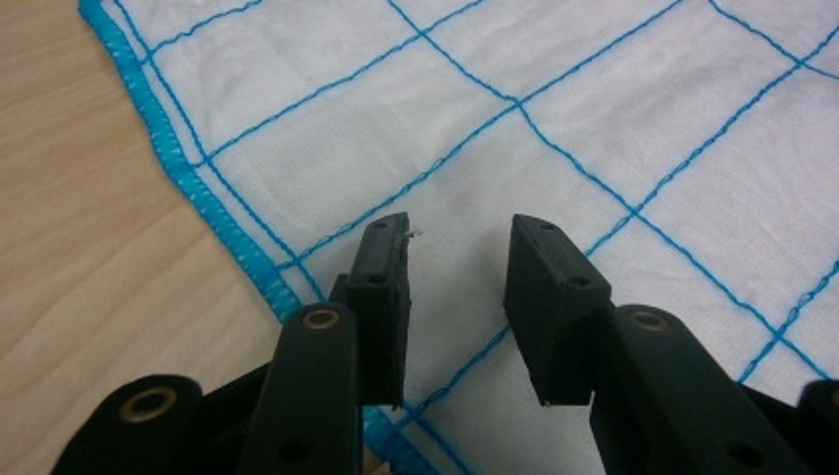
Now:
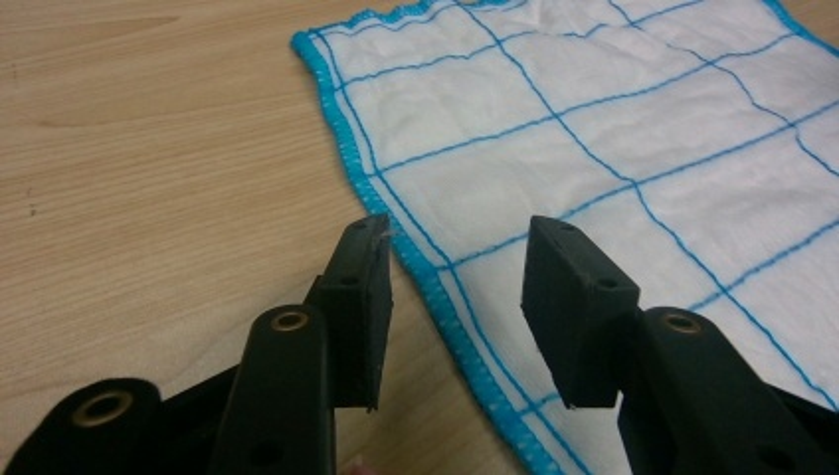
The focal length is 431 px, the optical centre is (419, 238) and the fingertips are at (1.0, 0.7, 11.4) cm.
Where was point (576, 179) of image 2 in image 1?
[449, 113]
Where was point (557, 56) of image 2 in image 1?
out of view
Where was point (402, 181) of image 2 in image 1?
[236, 163]
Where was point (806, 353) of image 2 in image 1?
[730, 266]
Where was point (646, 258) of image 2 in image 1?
[537, 194]
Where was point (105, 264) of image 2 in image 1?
out of view
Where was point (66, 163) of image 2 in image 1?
out of view
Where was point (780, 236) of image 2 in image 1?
[692, 130]
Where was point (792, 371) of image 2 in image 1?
[716, 291]
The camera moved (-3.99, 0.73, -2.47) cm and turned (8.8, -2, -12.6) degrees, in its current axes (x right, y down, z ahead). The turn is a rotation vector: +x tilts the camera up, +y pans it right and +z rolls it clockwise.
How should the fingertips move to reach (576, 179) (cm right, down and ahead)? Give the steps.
Same point in image 1: (449, 113)
Lens distortion: small
Without the rotation = (449, 113) rotated by (-8.8, 2, 12.6) degrees = (482, 192)
Disparity in x = 482 - 576 = -94 px
Pixels from centre = 482 - 419 = 63 px
Depth = (focal length · move right - pixels from centre · move ahead) / disparity = (431 · (-3.99) - 63 · (-2.47)) / (-94) = (-1719.69 - (-155.61)) / (-94) = -1564.08 / (-94) = 16.6 cm
Right of the camera = (x - centre x) · depth / focal length = (576 - 419) · 16.6 / 431 = 6.0 cm
Down from the camera = (y - centre y) · depth / focal length = (179 - 238) · 16.6 / 431 = -2.3 cm
Offset = (right, down, depth) - fingertips = (6.0, -2.3, 16.6) - (1.0, 0.7, 11.4) = (5.0, -3.0, 5.2) cm
Between the fingers? no
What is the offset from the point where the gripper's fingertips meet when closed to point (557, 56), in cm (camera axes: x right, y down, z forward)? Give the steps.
Same point in image 1: out of view, so can't triangulate
Estimated depth ≈ 20.8 cm
Right of the camera = (x - centre x) · depth / focal length = (557 - 419) · 20.8 / 431 = 6.7 cm
Down from the camera = (y - centre y) · depth / focal length = (56 - 238) · 20.8 / 431 = -8.8 cm
Offset = (right, down, depth) - fingertips = (6.7, -8.8, 20.8) - (1.0, 0.7, 11.4) = (5.7, -9.5, 9.4) cm
Between the fingers? no
